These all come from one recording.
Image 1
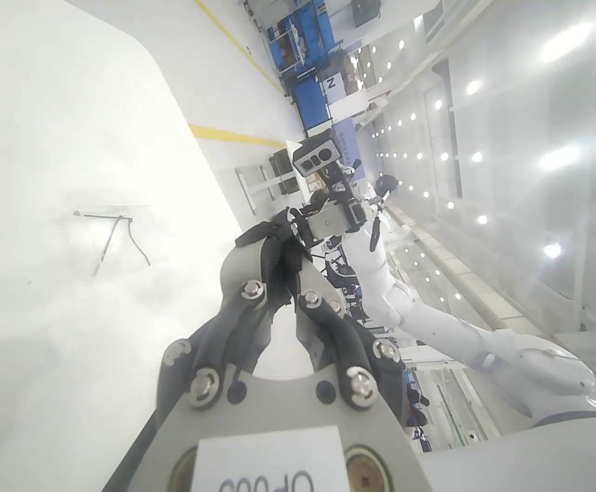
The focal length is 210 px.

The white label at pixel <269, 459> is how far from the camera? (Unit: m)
0.05
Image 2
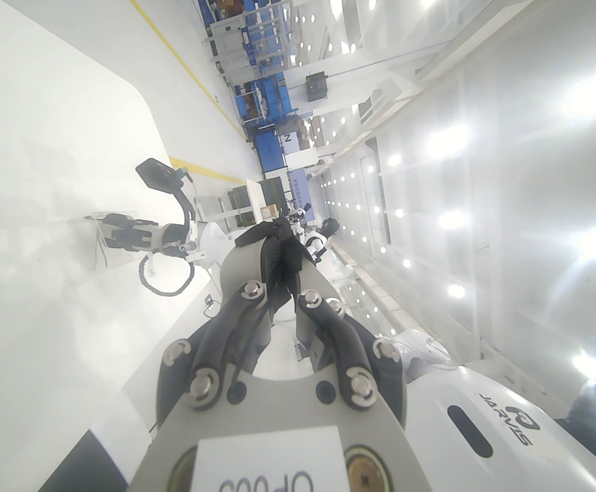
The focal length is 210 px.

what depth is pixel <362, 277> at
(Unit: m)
6.65
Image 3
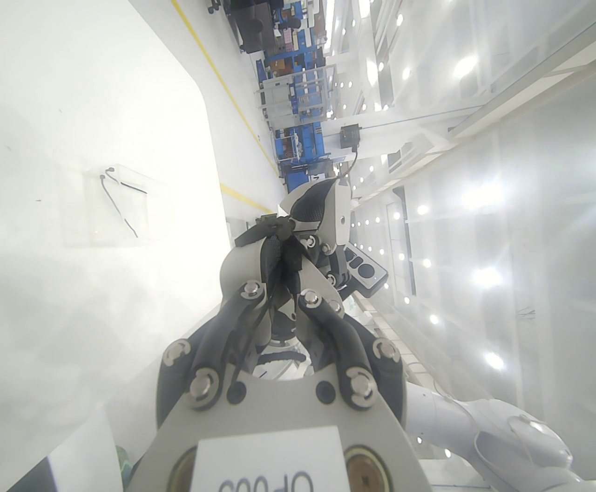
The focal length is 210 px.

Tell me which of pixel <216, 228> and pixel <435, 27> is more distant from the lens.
pixel <435, 27>
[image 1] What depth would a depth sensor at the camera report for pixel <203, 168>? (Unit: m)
0.56
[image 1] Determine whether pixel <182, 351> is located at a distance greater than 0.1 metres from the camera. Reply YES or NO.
NO
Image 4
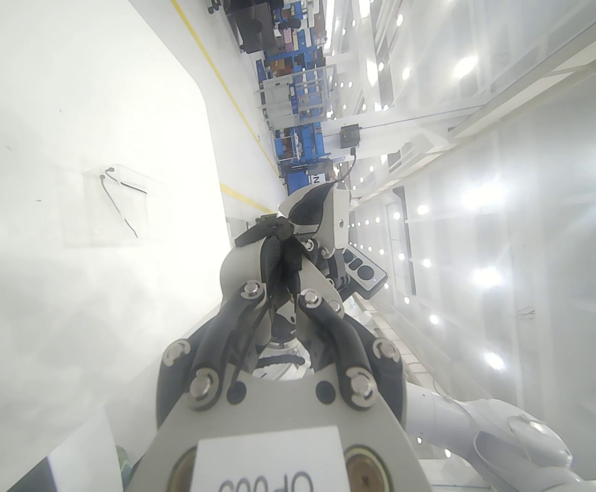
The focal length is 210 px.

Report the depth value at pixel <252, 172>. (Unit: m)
3.43
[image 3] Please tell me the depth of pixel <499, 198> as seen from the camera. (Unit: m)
5.89
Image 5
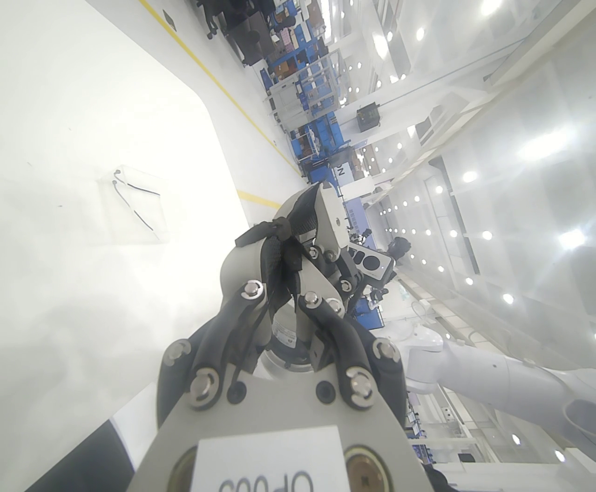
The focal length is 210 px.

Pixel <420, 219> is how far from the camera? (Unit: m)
9.37
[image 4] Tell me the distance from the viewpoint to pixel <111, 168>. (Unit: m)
0.29
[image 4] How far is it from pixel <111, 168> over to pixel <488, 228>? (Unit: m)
8.75
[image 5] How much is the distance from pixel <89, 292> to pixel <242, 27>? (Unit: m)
4.37
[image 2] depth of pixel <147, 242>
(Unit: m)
0.32
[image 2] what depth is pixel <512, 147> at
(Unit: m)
3.05
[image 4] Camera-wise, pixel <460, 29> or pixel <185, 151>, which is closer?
pixel <185, 151>
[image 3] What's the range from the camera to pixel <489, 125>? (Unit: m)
5.65
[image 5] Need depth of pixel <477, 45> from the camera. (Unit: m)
5.21
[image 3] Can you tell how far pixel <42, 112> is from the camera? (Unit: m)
0.22
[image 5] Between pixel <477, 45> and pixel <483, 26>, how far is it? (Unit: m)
0.33
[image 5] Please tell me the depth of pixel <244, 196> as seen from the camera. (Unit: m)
2.24
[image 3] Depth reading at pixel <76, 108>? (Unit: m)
0.25
